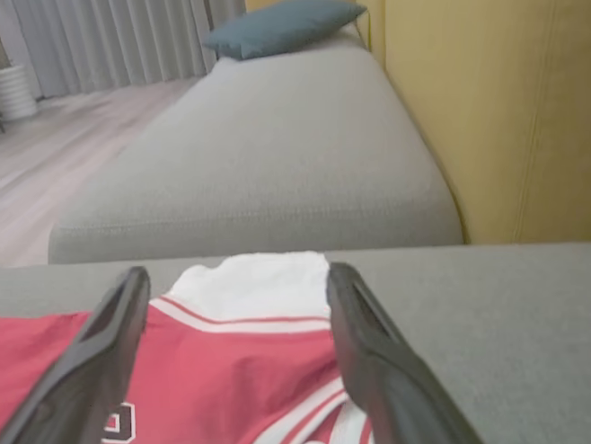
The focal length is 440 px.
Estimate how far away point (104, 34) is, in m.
3.671
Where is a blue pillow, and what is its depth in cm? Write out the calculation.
Position in the image: (292, 22)
Edges: (216, 50), (352, 2)
Apparent size = √((352 − 216)² + (50 − 2)²) = 144 px
True size ≈ 51.4 cm
Depth = focal length × true size / apparent size = 440 × 51.4 / 144 = 157.1 cm
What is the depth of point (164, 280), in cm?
37.3
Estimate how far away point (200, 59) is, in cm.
361.5
